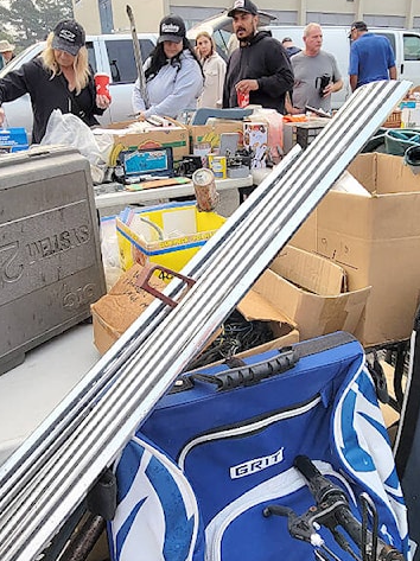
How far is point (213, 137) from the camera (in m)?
2.379
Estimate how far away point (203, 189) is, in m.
1.734
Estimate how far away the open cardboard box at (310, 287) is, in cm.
119.3
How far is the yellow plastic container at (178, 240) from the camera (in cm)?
152.7
